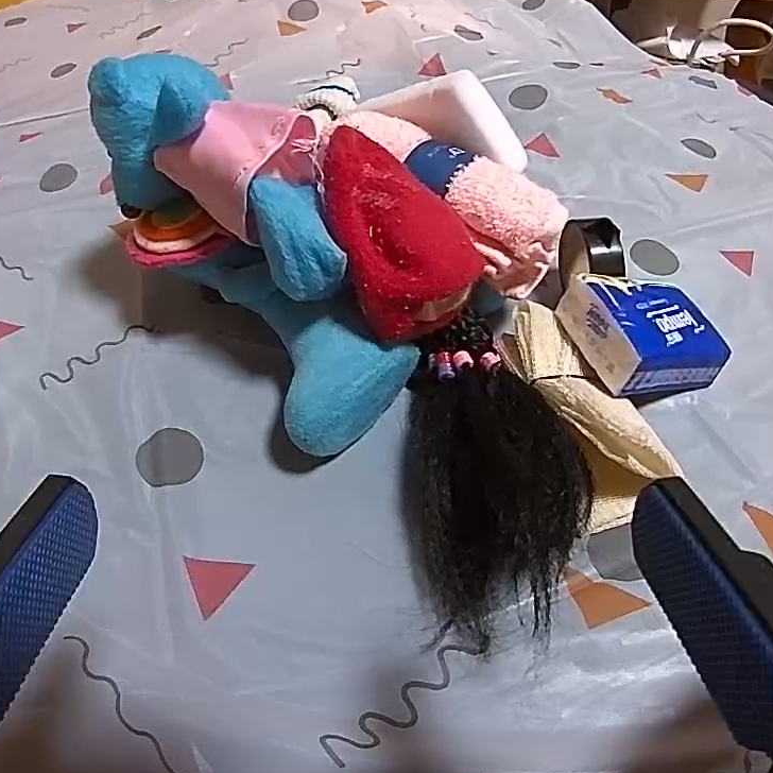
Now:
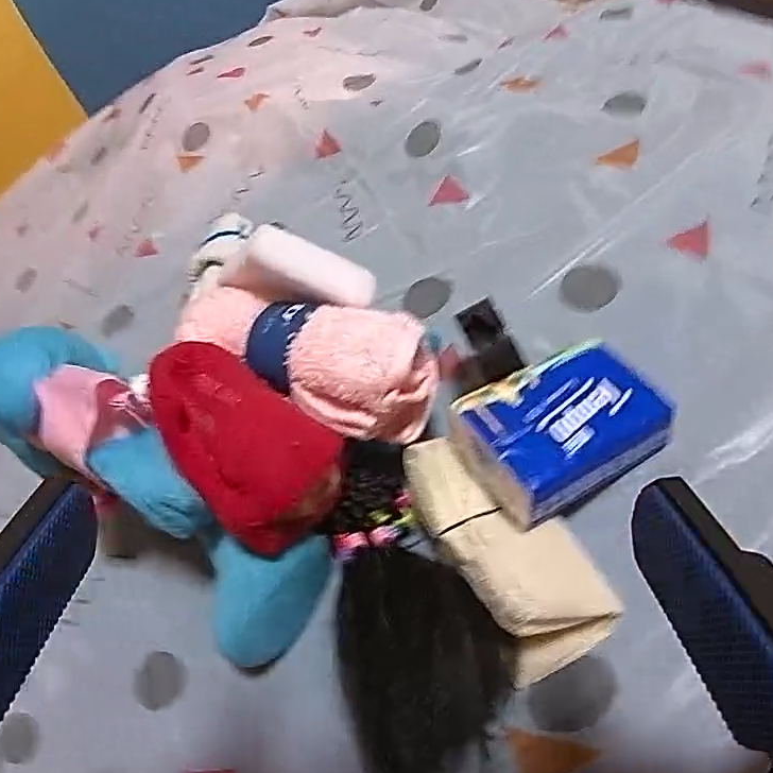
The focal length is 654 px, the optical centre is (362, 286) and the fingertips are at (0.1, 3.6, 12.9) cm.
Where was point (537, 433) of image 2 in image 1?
[646, 319]
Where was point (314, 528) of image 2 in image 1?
[421, 338]
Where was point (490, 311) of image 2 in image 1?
[611, 225]
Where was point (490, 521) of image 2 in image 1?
[579, 383]
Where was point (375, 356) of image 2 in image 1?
[535, 208]
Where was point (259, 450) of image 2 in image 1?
[432, 236]
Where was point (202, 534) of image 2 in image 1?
[312, 304]
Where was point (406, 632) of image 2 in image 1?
[515, 448]
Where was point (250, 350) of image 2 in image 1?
[412, 165]
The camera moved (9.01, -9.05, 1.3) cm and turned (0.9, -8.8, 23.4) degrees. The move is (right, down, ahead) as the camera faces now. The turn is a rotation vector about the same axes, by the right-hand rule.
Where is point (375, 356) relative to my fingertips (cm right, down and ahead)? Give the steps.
In image 1: (535, 208)
Lens distortion: small
Corrected for the turn = (535, 208) rotated by (-0.9, 8.8, -23.4) degrees = (598, 128)
Shift in y = 128 − 356 = -228 px
Pixels from centre = 128 − 286 = -158 px
Depth = (focal length × move down − pixels from centre × move ahead) / shift = (654 × (-9.05) − (-158) × 1.3) / (-228) = (-5918.7 − (-205.4)) / (-228) = -5713.3 / (-228) = 25.1 cm
Right of the camera = (x − centre x) × depth / focal length = (375 − 362) × 25.1 / 654 = 0.5 cm
Down from the camera = (y − centre y) × depth / focal length = (356 − 286) × 25.1 / 654 = 2.7 cm
Offset = (right, down, depth) − fingertips = (0.5, 2.7, 25.1) − (0.1, 3.6, 12.9) = (0.4, -0.9, 12.2) cm
Between the fingers? no
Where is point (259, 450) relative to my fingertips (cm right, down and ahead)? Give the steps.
In image 1: (432, 236)
Lens distortion: small
Corrected for the turn = (432, 236) rotated by (-0.9, 8.8, -23.4) degrees = (509, 200)
Shift in x = 509 − 259 = 250 px
Pixels from centre = 509 − 362 = 147 px
Depth = (focal length × move right − pixels from centre × move ahead) / shift = (654 × 9.01 − 147 × 1.3) / 250 = (5892.54 − 191.1) / 250 = 5701.44 / 250 = 22.8 cm
Right of the camera ≈ -3.7 cm
Down from the camera ≈ 5.9 cm
Offset = (right, down, depth) − fingertips = (-3.7, 5.9, 22.8) − (0.1, 3.6, 12.9) = (-3.8, 2.3, 9.9) cm
Between the fingers? no
